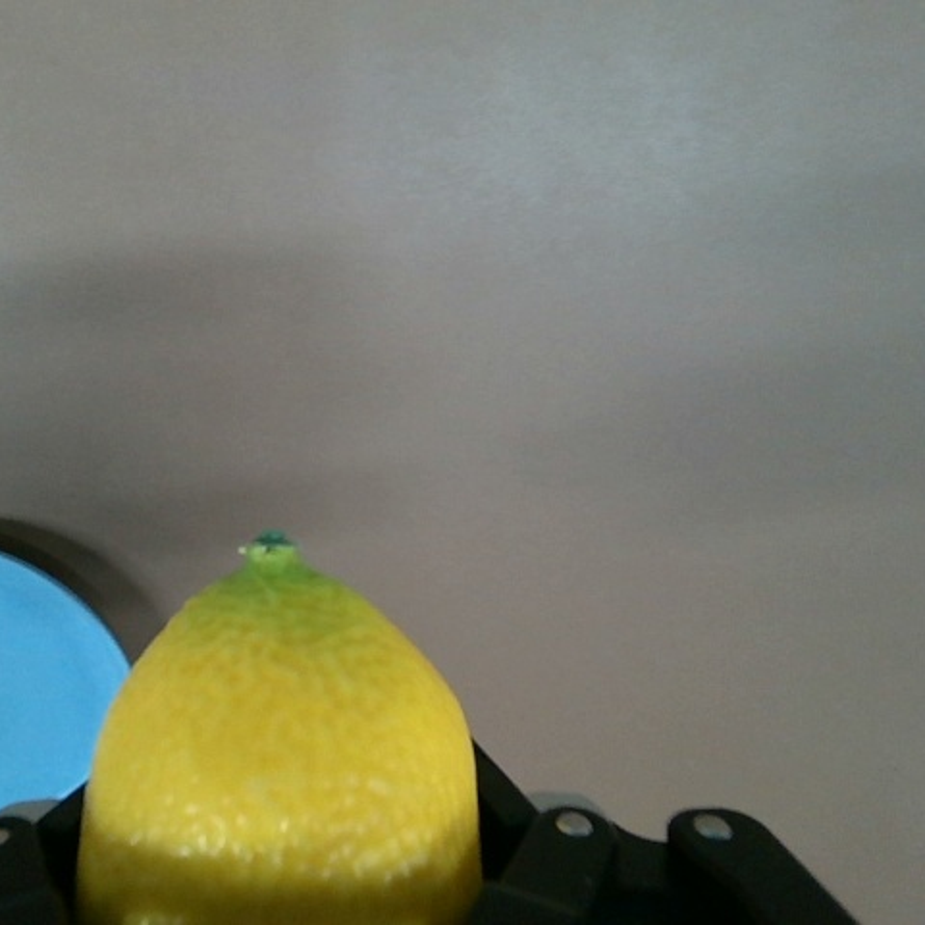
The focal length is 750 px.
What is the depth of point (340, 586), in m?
0.12
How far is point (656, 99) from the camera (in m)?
0.31
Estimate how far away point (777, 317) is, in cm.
34.3
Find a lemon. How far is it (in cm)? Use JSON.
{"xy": [284, 775], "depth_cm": 9.2}
